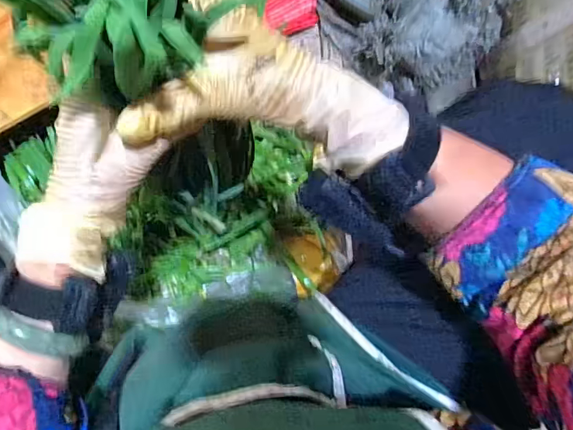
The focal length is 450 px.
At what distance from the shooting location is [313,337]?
374 mm

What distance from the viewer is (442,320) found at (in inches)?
14.55

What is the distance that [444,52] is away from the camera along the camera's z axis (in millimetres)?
756

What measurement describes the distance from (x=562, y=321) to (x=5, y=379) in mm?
307

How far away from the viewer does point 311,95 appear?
26.2cm

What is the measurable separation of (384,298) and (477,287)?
11.3cm

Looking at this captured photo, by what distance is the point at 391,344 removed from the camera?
39.6cm

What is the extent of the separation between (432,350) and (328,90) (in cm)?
22.5

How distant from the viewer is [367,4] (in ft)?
2.515

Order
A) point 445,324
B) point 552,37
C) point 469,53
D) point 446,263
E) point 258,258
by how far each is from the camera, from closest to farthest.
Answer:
point 446,263, point 445,324, point 258,258, point 552,37, point 469,53

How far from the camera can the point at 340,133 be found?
0.897ft

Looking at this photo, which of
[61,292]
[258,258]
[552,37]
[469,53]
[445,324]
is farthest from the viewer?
[469,53]

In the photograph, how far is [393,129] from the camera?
274 millimetres

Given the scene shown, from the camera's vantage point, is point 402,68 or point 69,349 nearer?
point 69,349

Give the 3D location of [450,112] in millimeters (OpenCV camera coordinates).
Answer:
(150, -97, 432)

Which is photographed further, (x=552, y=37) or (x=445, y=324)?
(x=552, y=37)

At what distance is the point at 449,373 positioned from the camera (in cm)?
36.1

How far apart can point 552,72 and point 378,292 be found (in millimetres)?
528

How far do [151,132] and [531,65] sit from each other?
72.3 centimetres

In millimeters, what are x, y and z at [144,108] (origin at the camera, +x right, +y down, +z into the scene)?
(-76, -57, 230)

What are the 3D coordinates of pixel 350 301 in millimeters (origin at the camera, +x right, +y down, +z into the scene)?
(55, 77, 423)

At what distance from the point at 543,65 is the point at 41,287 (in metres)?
0.771
